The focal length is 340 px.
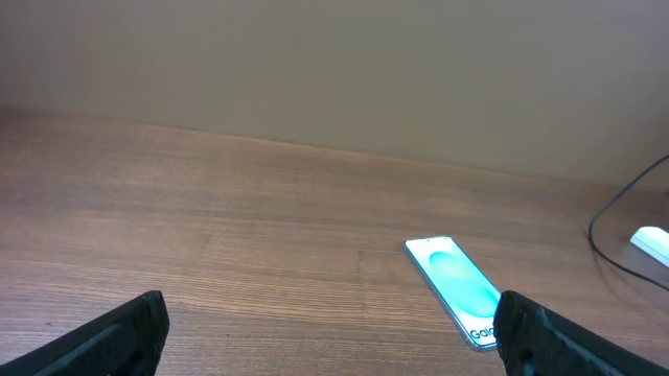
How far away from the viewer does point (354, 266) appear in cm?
36.4

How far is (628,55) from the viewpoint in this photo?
1.847 feet

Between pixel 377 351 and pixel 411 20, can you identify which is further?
pixel 411 20

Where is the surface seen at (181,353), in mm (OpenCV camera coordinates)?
(-114, 123, 250)

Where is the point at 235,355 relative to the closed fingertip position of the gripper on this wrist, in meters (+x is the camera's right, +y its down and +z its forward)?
(-0.075, 0.093, 0.161)

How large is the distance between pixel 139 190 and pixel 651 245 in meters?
0.705

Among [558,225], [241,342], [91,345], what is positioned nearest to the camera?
[91,345]

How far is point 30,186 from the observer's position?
1.276 feet

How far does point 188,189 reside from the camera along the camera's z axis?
1.432ft

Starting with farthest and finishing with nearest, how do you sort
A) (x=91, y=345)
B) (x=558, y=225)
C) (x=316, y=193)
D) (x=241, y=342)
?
1. (x=558, y=225)
2. (x=316, y=193)
3. (x=241, y=342)
4. (x=91, y=345)

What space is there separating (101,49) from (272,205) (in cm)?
38.1

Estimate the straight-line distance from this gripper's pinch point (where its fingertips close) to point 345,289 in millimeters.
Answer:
247

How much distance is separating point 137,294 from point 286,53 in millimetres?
407

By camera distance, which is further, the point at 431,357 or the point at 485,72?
the point at 485,72

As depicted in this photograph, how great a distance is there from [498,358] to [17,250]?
0.443 metres

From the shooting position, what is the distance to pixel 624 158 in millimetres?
668

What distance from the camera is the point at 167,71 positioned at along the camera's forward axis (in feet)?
1.791

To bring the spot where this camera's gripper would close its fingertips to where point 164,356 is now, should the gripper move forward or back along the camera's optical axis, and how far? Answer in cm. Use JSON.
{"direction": "forward", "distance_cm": 15.1}

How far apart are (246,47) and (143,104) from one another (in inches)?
8.07

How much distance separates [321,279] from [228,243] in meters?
0.107

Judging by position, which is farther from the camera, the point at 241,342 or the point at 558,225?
the point at 558,225

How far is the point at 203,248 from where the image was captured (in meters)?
0.351

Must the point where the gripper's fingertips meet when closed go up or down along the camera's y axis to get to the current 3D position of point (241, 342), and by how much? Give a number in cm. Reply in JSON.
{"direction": "down", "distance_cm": 8.7}

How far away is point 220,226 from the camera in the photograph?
0.385 meters

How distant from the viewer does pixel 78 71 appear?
0.539 meters

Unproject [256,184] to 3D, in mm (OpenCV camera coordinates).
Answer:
(-110, -7, 474)

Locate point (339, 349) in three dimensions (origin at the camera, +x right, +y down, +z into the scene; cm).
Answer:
(0.3, 13.1, 27.5)
